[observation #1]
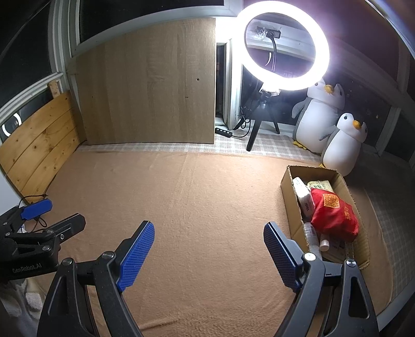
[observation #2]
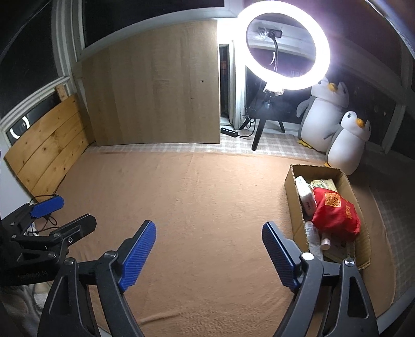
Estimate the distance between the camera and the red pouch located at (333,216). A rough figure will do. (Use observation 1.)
About 218 millimeters
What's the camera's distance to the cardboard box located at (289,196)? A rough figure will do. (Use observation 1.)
About 313 millimeters
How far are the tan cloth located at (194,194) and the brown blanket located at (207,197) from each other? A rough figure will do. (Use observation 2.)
About 33 millimeters
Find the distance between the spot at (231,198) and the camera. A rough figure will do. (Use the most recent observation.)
About 370 millimeters
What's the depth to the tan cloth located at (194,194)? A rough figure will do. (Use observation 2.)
About 384 millimeters
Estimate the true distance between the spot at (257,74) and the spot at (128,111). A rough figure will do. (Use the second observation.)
About 455 millimeters
